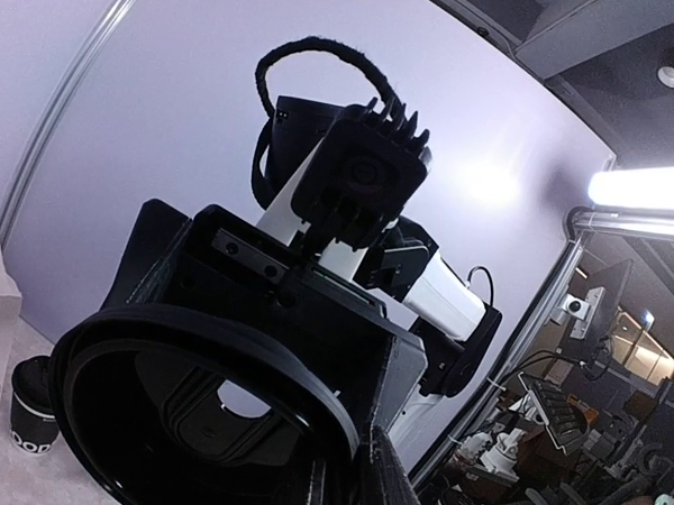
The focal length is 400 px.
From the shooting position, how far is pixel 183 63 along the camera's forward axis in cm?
63.3

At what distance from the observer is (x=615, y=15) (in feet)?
5.169

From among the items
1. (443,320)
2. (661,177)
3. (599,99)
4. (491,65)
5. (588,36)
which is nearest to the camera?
(443,320)

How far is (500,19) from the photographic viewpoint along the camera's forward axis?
2670mm

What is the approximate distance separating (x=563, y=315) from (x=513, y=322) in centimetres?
13.2

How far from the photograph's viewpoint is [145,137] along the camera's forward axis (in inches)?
25.28

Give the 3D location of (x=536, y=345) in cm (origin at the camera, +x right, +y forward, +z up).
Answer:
(43.1, 77.1, -20.2)

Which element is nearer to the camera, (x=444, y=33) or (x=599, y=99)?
(x=444, y=33)

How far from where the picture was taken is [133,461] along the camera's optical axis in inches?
4.12

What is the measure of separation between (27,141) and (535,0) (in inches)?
137.16

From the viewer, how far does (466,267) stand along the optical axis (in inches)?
29.00

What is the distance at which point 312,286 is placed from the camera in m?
0.163

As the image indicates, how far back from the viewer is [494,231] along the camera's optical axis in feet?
2.391

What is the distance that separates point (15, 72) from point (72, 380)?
0.665 m

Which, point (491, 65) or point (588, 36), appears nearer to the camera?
point (491, 65)

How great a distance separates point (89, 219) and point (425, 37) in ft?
2.383

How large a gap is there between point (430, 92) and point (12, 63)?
737 mm

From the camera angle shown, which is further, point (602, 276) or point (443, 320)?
point (602, 276)

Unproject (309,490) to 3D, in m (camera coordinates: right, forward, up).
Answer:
(-0.005, 0.066, -0.045)

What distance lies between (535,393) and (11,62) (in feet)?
3.564

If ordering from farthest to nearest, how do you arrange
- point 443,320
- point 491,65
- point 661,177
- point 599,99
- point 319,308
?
1. point 599,99
2. point 491,65
3. point 661,177
4. point 443,320
5. point 319,308

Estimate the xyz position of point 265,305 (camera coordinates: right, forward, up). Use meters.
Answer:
(-0.030, 0.163, -0.022)

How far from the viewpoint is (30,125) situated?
562 mm
